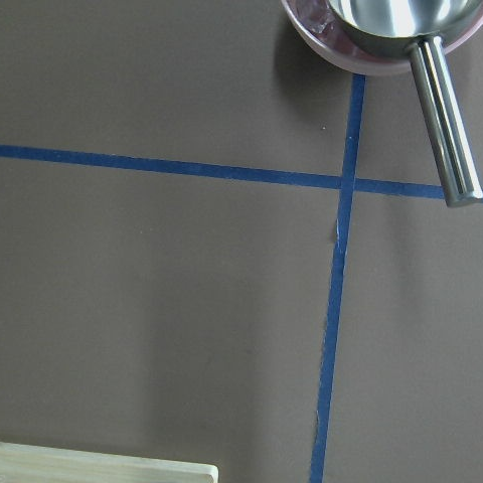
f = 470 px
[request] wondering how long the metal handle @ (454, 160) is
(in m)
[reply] I'd say 0.095 m.
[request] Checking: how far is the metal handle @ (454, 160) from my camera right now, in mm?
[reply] It's 244 mm away.
